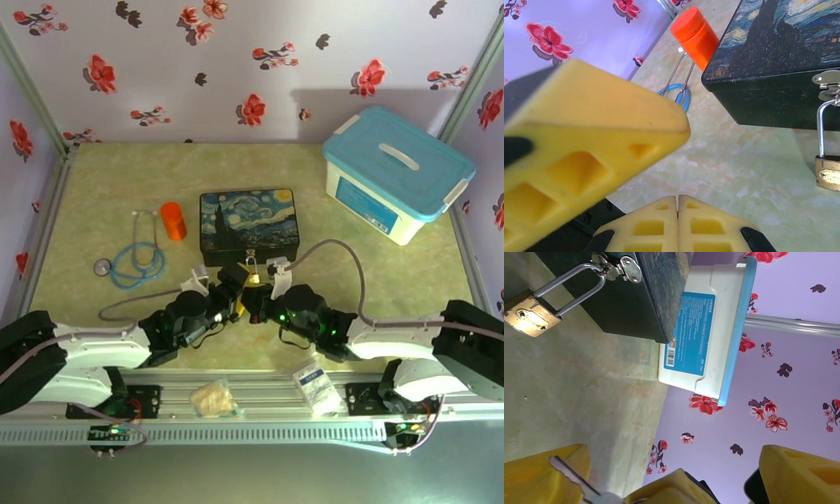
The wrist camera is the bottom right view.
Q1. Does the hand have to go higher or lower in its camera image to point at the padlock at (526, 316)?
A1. up

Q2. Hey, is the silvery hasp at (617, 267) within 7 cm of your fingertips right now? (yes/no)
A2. no

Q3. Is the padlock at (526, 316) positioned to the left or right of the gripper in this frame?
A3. left

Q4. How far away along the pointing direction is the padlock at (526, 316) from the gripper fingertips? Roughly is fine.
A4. 7 cm

